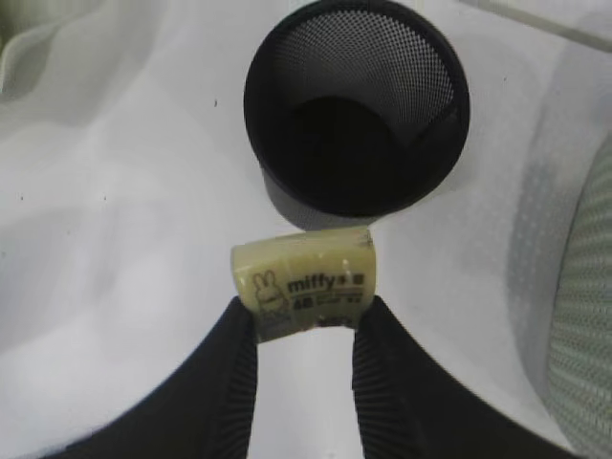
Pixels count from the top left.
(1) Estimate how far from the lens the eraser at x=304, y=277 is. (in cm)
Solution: 10.3 cm
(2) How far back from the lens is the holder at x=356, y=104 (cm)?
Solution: 27.0 cm
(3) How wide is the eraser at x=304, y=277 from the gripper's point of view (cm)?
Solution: 2.2 cm
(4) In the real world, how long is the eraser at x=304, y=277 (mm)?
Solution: 31 mm
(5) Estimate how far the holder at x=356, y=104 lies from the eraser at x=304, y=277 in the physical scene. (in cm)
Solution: 18.5 cm
